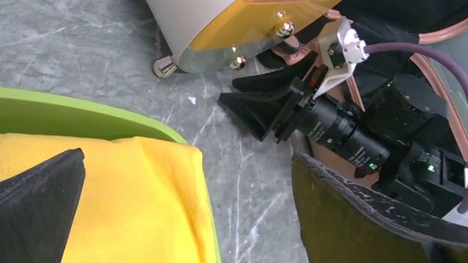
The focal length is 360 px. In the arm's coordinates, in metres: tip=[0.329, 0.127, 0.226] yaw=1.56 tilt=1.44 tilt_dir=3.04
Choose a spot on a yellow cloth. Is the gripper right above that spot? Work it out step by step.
Yellow cloth: at (98, 230)
Going straight down, the gripper lands at: (48, 241)
Offset right in the image ≈ 0.014 m
Offset up in the image ≈ -0.004 m
Image right, in the arm's axes = (cos(yaw), sin(yaw)) = (cos(1.56), sin(1.56)) = (0.011, 1.000)
Image up, in the arm's axes = (-sin(yaw), cos(yaw)) = (-1.000, 0.011)
Move = offset right × image right + offset up × image up = 0.014 × (0.011, 1.000) + (-0.004) × (-1.000, 0.011) = (0.004, 0.014) m
Target = tip + move = (0.329, 0.127) + (0.004, 0.014) = (0.333, 0.141) m
Distance to move = √(0.004² + 0.014²) = 0.015 m
Lined up (within 0.02 m)? 0.015 < 0.02, so yes
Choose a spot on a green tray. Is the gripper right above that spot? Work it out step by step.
Green tray: at (14, 101)
Going straight down, the gripper lands at: (48, 241)
Offset right in the image ≈ -0.061 m
Offset up in the image ≈ 0.072 m
Image right, in the arm's axes = (cos(yaw), sin(yaw)) = (cos(1.56), sin(1.56)) = (0.011, 1.000)
Image up, in the arm's axes = (-sin(yaw), cos(yaw)) = (-1.000, 0.011)
Move = offset right × image right + offset up × image up = -0.061 × (0.011, 1.000) + 0.072 × (-1.000, 0.011) = (-0.073, -0.060) m
Target = tip + move = (0.329, 0.127) + (-0.073, -0.060) = (0.256, 0.067) m
Distance to move = √((-0.073)² + (-0.060)²) = 0.094 m
Lined up (within 0.02 m)? 0.094 ≥ 0.02, so no
